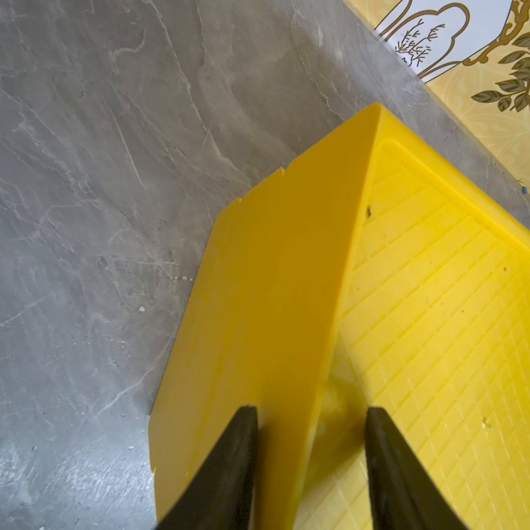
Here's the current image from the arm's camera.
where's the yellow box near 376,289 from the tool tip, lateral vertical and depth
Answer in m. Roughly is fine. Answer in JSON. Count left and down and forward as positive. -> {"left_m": -0.02, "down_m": -0.03, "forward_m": 0.02}
